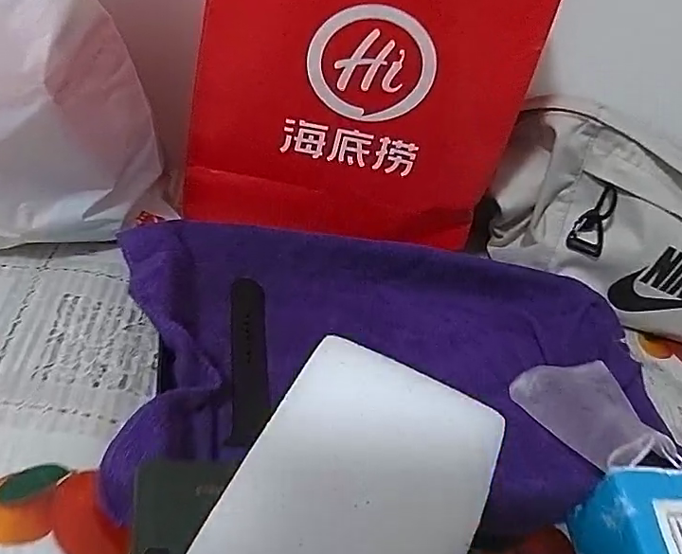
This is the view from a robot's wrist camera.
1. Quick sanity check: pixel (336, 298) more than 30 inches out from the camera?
No.
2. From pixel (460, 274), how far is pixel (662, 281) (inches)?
7.9 inches.
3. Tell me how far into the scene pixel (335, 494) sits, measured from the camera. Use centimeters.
10.4 centimeters.
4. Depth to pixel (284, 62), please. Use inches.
14.8 inches.
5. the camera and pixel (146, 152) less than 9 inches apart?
No.
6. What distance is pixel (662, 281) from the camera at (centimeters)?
47.2 centimeters.
